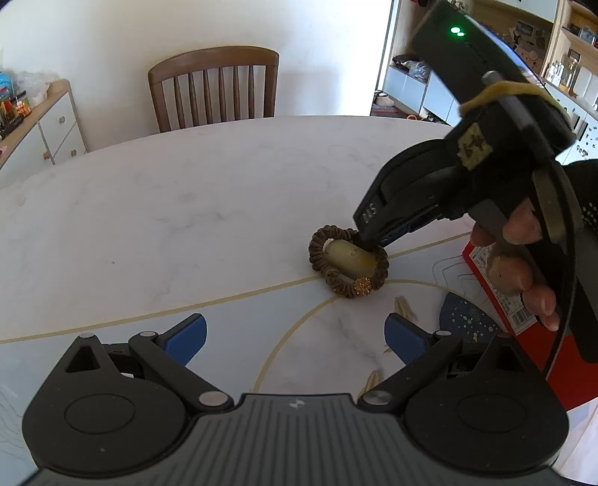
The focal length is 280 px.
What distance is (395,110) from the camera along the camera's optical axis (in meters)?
2.49

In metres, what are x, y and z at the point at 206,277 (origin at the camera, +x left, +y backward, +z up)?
(0.073, -0.223, -0.023)

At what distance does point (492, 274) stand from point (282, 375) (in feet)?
0.50

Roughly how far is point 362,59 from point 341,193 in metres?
1.06

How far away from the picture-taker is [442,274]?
243 millimetres

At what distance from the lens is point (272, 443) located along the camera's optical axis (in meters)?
0.04

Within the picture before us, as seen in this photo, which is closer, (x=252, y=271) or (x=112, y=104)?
(x=252, y=271)

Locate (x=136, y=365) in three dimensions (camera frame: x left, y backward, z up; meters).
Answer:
(0.057, -0.083, -0.042)

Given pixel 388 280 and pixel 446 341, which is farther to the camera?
pixel 388 280

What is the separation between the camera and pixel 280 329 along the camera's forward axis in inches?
7.85

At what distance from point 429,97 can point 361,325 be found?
8.726 feet

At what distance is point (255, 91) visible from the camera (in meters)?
0.92

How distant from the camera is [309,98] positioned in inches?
42.65

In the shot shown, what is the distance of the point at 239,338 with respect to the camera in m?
0.19

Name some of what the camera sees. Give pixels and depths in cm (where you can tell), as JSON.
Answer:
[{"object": "white cabinet", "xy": [40, 131]}, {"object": "dark blue speckled disc", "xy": [464, 318], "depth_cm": 21.3}, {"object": "brown ruffled hair tie", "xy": [322, 269]}, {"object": "white marble table", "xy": [186, 224], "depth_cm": 25.9}, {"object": "gold bead", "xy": [362, 286], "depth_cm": 20.9}, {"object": "red box", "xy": [523, 336], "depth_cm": 18.7}]

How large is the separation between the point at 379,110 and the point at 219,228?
269.9 centimetres

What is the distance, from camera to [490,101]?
7.7cm

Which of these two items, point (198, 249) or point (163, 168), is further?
point (163, 168)
